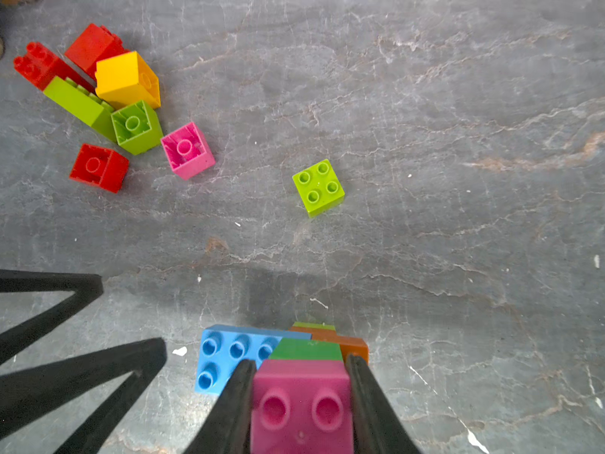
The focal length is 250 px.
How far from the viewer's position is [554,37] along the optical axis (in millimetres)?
226

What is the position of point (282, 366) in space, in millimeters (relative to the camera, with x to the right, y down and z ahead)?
(-6, 40, 78)

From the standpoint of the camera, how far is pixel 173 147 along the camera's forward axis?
0.220 m

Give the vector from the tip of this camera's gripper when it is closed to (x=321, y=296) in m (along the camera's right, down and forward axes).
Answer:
(0.015, 0.001, 0.106)

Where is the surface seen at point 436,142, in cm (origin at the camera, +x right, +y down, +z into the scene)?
(11.4, -6.7, 21.7)

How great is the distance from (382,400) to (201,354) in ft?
0.381

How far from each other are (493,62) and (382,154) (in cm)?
12.8

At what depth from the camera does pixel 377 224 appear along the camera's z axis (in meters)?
0.208

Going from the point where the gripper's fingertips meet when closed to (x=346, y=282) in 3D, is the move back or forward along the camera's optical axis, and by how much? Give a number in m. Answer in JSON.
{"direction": "forward", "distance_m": 0.106}

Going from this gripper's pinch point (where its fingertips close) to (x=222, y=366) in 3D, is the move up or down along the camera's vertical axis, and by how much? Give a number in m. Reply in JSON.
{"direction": "down", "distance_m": 0.022}

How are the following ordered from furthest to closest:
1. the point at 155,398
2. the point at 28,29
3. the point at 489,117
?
the point at 28,29 > the point at 489,117 > the point at 155,398

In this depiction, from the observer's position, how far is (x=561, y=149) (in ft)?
0.680

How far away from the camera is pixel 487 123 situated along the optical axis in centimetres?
21.7

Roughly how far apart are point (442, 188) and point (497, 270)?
70mm

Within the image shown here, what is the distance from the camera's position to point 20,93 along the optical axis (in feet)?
0.874

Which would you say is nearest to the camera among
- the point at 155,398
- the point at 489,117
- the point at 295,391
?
the point at 295,391

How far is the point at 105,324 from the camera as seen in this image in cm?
21.1

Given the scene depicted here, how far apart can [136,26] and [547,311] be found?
44.8 centimetres

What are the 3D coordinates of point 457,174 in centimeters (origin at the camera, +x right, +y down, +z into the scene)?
(12.8, -4.0, 21.1)

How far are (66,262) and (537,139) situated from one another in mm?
417

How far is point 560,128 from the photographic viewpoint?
0.691 ft

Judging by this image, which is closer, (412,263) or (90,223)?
(412,263)

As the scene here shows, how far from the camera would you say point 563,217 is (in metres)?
0.197

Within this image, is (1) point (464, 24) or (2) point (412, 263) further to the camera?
(1) point (464, 24)

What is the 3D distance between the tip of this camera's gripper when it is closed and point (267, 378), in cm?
2.9

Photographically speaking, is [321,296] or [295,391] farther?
[321,296]

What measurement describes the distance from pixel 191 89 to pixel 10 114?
19.9cm
